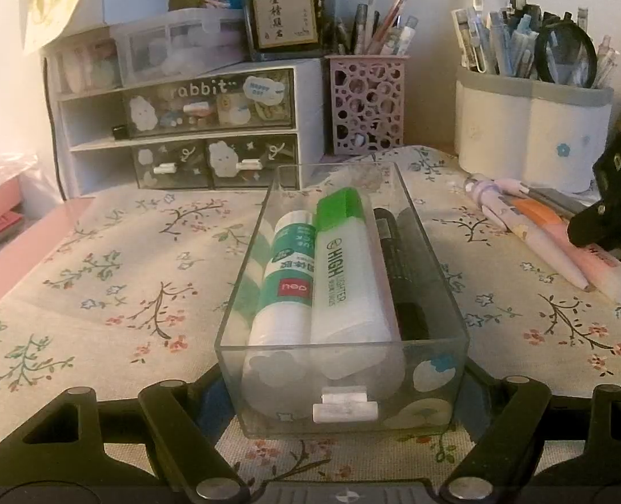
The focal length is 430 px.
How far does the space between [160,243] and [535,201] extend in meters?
0.245

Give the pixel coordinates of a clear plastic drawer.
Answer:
(440,302)

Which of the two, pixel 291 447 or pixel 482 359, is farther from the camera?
pixel 482 359

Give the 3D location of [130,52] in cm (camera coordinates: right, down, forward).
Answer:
(-13.6, -14.8, 27.2)

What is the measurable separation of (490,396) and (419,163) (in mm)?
273

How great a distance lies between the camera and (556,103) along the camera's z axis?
0.851 feet

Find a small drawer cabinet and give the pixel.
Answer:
[188,125]

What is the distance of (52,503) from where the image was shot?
0.156 ft

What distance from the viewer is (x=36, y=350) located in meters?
0.175

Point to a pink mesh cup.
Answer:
[368, 108]

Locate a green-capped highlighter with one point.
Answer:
[343,267]

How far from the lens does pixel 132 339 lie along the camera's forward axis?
0.180 metres

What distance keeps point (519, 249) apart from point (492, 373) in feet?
0.358

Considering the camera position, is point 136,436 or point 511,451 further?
point 136,436

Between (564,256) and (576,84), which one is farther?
(576,84)

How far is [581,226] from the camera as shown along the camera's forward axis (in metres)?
0.187

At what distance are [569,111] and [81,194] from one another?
1.381 ft

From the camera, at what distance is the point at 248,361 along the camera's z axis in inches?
4.55

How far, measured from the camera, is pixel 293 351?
0.369 ft

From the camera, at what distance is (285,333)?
0.417ft

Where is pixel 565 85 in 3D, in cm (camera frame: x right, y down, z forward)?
(18.1, -12.3, 25.0)

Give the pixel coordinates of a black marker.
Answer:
[403, 267]

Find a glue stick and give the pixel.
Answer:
(285, 285)
